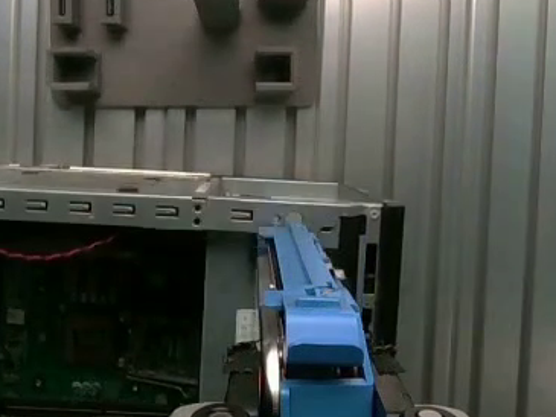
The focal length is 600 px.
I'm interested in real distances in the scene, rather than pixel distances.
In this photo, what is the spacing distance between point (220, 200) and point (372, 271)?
0.09 meters

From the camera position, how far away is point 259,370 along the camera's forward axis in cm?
14.5

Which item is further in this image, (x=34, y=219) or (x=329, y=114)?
(x=329, y=114)

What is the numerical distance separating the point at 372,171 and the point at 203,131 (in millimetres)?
138

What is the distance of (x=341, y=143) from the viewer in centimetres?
48.0

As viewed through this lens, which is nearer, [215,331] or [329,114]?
[215,331]

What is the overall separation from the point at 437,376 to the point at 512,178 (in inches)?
6.76

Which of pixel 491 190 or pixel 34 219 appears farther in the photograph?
pixel 491 190

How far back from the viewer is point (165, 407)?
47.7 centimetres

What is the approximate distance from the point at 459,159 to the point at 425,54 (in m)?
0.09

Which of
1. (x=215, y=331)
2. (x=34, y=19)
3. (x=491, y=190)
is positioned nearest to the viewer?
(x=215, y=331)

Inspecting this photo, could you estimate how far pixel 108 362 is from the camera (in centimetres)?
47.1

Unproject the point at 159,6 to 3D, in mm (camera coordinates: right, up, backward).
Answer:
(-92, 156, -453)

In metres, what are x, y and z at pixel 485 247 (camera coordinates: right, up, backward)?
(0.167, -0.031, -0.494)

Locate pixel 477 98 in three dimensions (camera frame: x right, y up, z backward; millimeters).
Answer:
(160, 89, -480)

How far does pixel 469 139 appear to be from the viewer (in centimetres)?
48.4

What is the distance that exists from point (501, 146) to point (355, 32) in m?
0.15

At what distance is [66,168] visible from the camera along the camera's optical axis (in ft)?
1.49

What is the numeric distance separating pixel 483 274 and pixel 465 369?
7.9 centimetres

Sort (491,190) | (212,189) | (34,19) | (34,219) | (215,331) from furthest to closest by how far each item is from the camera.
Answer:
(491,190)
(34,19)
(212,189)
(215,331)
(34,219)

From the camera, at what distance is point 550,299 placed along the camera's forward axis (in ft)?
1.65

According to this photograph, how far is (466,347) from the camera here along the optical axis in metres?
0.50

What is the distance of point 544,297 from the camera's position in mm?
501
